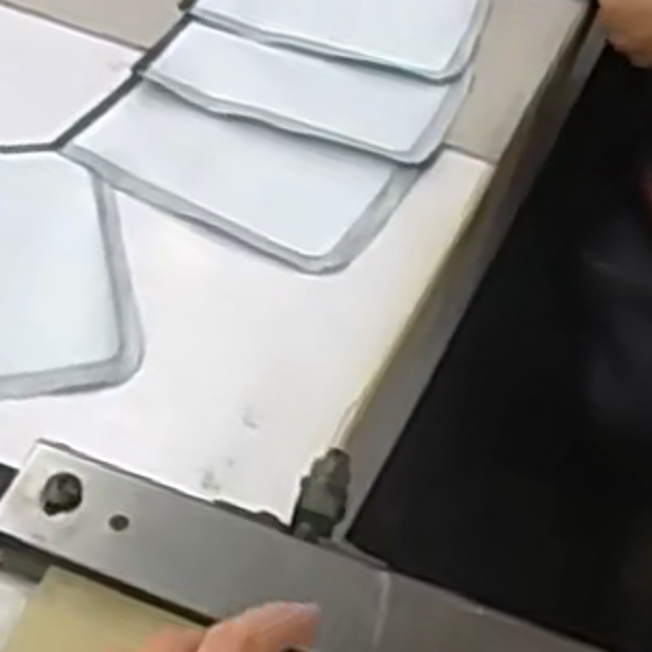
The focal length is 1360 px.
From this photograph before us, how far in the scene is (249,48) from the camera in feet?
2.81

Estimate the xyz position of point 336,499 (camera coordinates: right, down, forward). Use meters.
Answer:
(0.003, 0.060, 0.475)

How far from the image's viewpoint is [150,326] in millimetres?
692

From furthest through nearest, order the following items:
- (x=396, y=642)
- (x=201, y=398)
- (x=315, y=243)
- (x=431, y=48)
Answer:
(x=431, y=48) > (x=315, y=243) > (x=201, y=398) > (x=396, y=642)

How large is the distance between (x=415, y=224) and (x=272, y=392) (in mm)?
146

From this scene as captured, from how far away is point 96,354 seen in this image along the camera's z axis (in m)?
0.68

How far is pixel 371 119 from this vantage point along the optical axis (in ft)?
2.69

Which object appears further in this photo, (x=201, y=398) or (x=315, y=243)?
(x=315, y=243)

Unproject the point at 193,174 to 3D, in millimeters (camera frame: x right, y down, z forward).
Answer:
(-76, -87, 773)

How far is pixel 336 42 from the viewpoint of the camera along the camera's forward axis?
0.88m

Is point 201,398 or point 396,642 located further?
point 201,398

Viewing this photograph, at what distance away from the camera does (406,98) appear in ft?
2.74

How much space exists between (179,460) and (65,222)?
0.18 meters

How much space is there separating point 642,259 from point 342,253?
0.31m

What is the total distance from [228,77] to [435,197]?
6.13 inches

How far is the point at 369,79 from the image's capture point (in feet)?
2.79

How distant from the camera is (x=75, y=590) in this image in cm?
44.0

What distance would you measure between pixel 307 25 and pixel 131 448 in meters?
0.37

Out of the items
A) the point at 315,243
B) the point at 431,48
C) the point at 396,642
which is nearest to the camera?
the point at 396,642

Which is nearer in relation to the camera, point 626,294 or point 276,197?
point 276,197

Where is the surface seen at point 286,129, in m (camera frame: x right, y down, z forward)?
(-0.024, -0.117, 0.806)

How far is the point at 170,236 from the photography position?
738 mm

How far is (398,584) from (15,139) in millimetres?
434
